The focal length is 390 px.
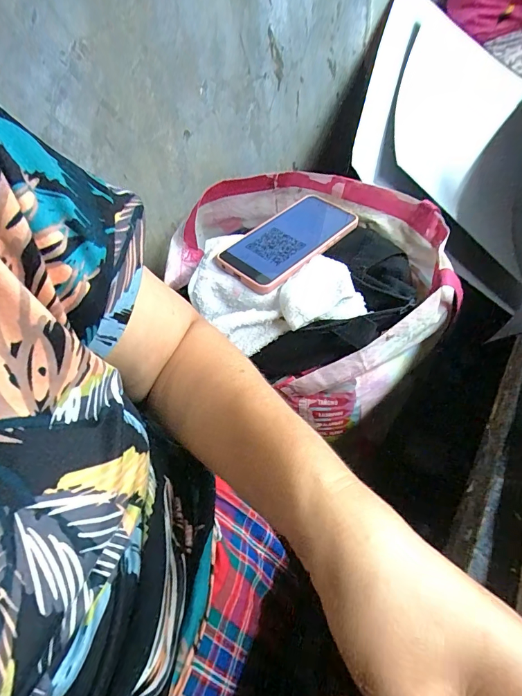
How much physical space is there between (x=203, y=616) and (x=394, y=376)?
274mm

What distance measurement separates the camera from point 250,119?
2.239 feet

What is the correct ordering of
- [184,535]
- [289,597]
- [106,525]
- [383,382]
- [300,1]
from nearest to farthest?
[106,525], [184,535], [289,597], [383,382], [300,1]

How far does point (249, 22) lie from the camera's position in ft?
1.977

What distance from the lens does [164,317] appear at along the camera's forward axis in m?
0.270

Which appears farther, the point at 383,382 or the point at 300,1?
the point at 300,1

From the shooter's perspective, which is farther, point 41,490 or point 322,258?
point 322,258

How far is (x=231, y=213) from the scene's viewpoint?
1.821 ft

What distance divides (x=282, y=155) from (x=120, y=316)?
707 millimetres

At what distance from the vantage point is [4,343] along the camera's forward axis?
0.173 m

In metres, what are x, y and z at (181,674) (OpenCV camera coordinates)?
(-0.047, 0.194, 0.231)

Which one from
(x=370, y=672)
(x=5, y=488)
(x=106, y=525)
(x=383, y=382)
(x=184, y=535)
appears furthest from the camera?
(x=383, y=382)

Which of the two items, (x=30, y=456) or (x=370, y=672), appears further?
(x=30, y=456)

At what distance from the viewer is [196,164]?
0.632 meters

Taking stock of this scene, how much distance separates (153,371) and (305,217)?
28.5cm

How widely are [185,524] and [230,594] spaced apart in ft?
0.211

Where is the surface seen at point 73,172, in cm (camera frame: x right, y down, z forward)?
(-9.8, -9.1, 20.3)

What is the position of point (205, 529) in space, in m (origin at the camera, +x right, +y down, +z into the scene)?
(-0.040, 0.131, 0.281)

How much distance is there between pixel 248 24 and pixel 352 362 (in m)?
0.579

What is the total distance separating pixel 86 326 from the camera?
0.700 feet

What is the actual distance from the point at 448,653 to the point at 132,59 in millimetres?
617

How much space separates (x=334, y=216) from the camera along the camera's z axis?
1.521 ft

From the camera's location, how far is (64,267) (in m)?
0.192
